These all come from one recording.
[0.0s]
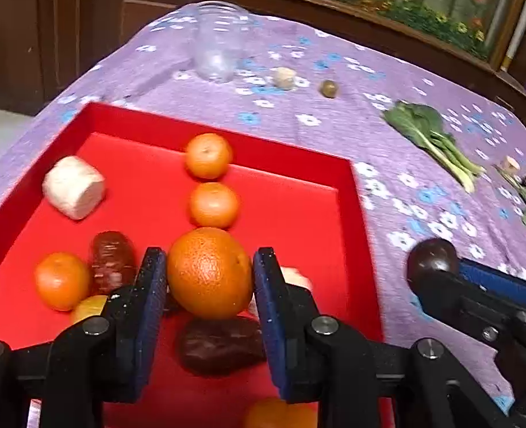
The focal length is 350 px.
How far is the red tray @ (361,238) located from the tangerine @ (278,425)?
~143 millimetres
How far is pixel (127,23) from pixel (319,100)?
~1169 millimetres
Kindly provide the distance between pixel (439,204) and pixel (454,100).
~420 millimetres
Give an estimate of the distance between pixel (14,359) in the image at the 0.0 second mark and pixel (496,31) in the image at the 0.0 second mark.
~1802 millimetres
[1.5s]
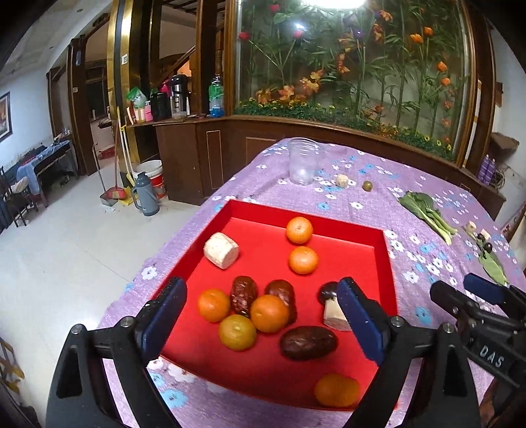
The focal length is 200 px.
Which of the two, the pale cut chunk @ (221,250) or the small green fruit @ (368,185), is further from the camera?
The small green fruit
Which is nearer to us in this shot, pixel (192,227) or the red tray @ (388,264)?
The red tray @ (388,264)
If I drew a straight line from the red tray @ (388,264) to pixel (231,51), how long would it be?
~1511 millimetres
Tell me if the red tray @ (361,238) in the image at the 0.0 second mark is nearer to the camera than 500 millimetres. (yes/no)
Yes
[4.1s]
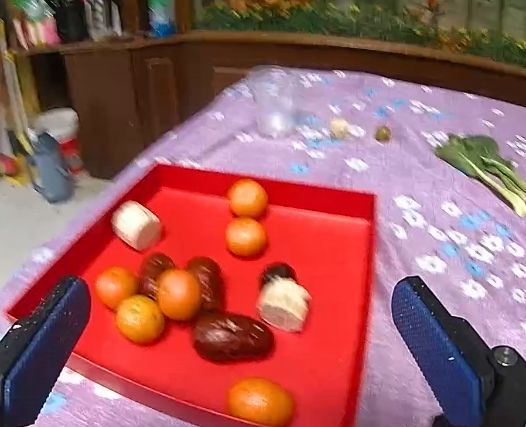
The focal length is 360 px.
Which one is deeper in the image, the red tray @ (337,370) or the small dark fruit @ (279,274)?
The small dark fruit
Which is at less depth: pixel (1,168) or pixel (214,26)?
Pixel (214,26)
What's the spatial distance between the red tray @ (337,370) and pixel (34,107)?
~2181 millimetres
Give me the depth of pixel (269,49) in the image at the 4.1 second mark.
~1333 millimetres
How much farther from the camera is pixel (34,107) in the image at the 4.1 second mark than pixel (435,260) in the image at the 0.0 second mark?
1609 millimetres
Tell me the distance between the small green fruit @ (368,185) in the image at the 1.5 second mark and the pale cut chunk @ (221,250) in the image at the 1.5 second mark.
~360 millimetres
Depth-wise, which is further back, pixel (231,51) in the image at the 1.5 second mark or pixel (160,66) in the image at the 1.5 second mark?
Pixel (160,66) in the image at the 1.5 second mark
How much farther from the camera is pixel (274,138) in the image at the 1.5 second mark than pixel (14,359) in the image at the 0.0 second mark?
1247 millimetres
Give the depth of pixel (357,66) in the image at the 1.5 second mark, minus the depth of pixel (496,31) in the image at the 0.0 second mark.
-286 millimetres
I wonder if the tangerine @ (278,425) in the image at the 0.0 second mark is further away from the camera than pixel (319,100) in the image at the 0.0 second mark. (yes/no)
No
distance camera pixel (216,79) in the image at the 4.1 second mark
~1471 millimetres
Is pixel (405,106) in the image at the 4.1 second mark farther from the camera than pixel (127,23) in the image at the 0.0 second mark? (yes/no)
No
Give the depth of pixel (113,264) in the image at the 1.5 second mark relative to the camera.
~1120 millimetres
